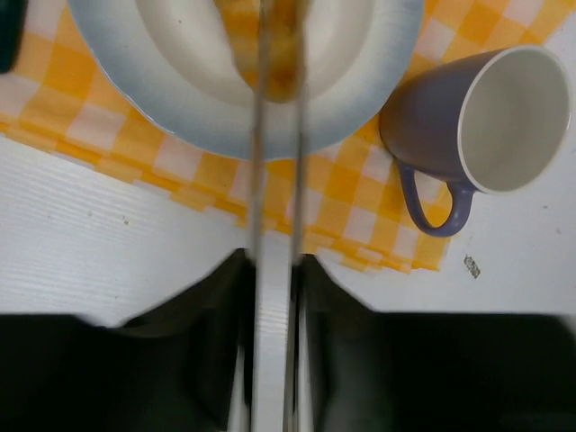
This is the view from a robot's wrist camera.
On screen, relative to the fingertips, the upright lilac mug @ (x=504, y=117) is higher.
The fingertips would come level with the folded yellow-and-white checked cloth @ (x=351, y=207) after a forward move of 10 cm.
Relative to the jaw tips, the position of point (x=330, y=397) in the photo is lower.
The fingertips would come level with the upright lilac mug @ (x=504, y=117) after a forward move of 12 cm.
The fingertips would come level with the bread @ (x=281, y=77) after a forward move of 13 cm.
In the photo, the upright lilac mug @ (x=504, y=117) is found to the right of the gripper.
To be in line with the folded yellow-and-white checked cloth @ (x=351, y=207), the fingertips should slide 6 cm to the right.
